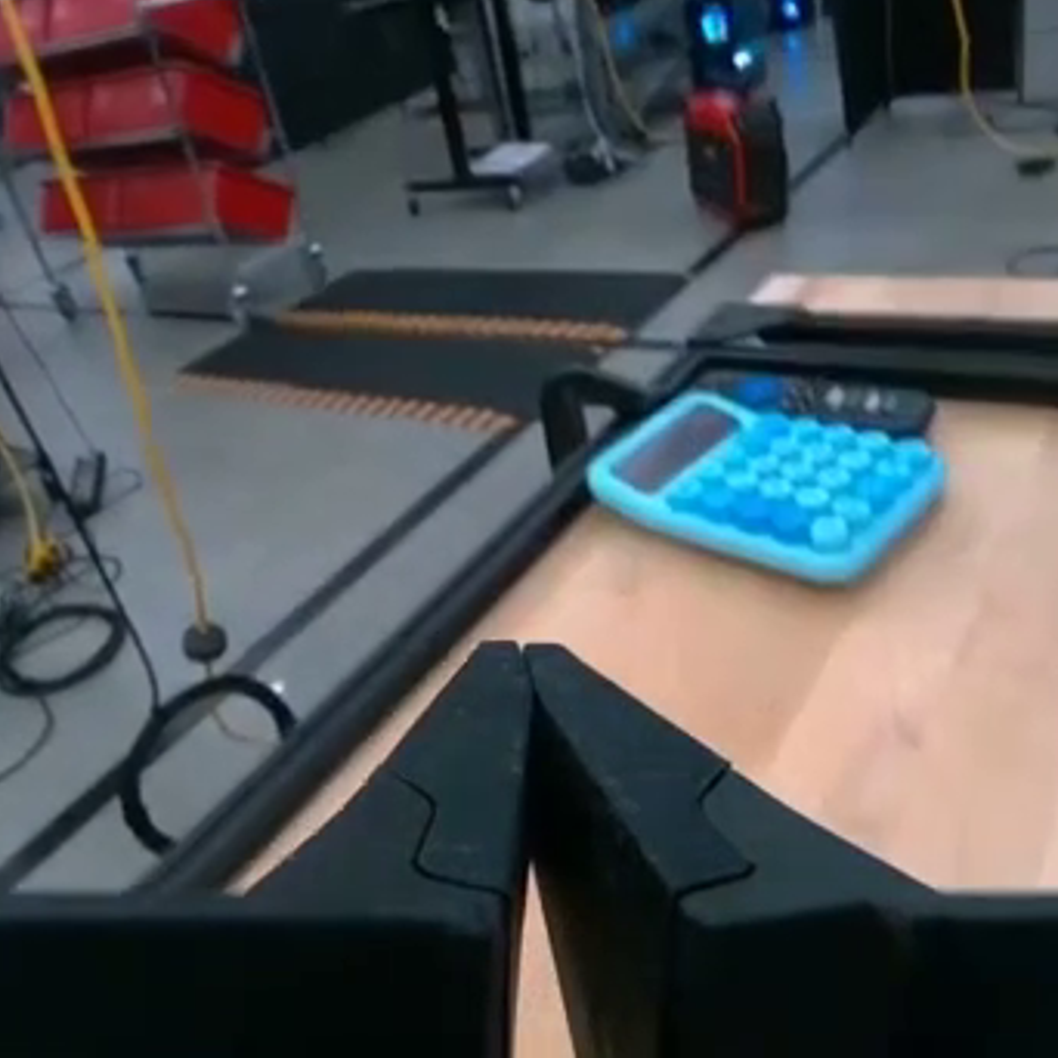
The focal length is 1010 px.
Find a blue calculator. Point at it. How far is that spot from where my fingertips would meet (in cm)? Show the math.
Where the fingertips would meet: pixel (543, 687), depth ≈ 11.0 cm
Blue calculator: pixel (790, 490), depth ≈ 48.3 cm
Ahead = object depth - fingertip depth = 48.3 - 11.0 = 37.3 cm
Right of the fingertips ≈ 15.4 cm
Down from the fingertips ≈ -2.9 cm
Total distance = √(ahead² + right² + down²) = √(37.3² + 15.4² + (-2.9)²) = 40.5 cm
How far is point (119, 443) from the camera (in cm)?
307.9
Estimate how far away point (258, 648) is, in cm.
199.9
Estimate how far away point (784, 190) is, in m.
3.421
